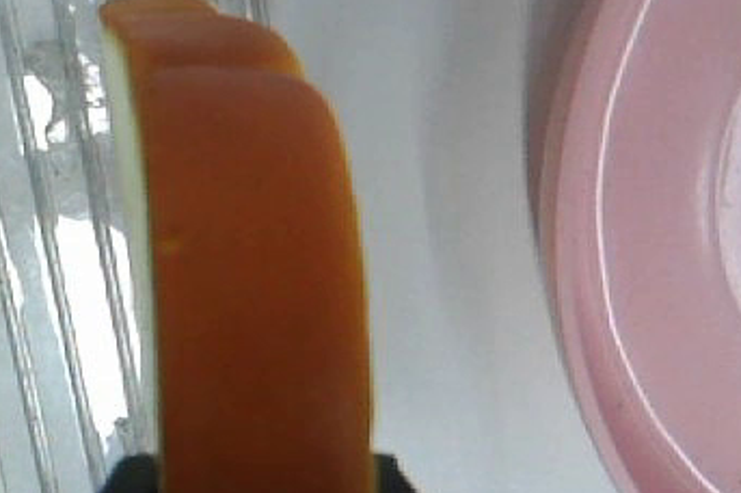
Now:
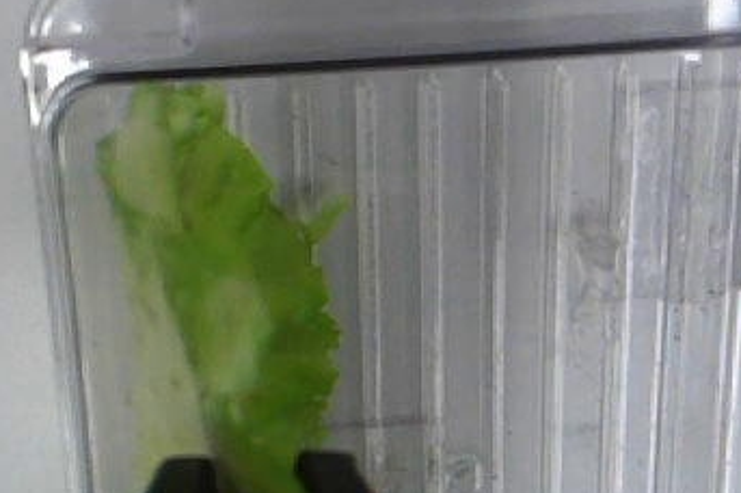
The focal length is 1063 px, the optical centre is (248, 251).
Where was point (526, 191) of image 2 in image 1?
out of view
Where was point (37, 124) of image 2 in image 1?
out of view
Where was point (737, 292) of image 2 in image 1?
hidden
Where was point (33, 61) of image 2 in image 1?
out of view
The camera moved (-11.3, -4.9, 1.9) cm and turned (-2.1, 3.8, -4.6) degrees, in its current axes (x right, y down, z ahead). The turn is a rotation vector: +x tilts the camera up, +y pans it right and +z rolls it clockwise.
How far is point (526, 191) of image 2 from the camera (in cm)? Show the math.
In image 1: out of view, so can't triangulate
Depth ≈ 19.0 cm
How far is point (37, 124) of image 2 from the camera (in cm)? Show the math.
In image 1: out of view, so can't triangulate
Depth ≈ 18.0 cm
